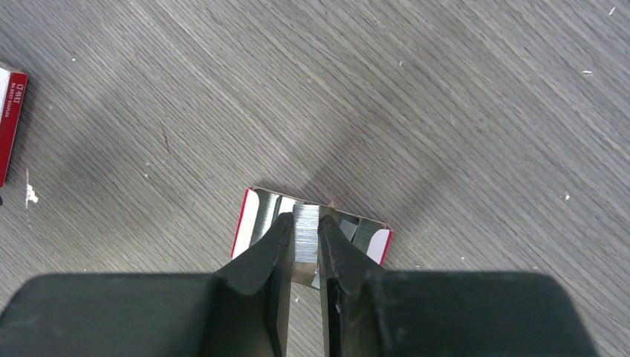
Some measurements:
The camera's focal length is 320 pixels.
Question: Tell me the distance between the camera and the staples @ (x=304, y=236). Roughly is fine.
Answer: 156 millimeters

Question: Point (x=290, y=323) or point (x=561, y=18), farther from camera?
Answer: Point (x=290, y=323)

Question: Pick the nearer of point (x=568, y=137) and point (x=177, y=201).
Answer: Point (x=568, y=137)

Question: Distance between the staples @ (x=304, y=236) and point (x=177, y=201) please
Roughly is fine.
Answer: 73 millimeters

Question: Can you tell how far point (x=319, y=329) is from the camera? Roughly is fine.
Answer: 170 millimeters

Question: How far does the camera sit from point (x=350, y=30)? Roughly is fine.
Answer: 148 millimeters

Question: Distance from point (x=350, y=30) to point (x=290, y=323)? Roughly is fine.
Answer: 151 millimeters

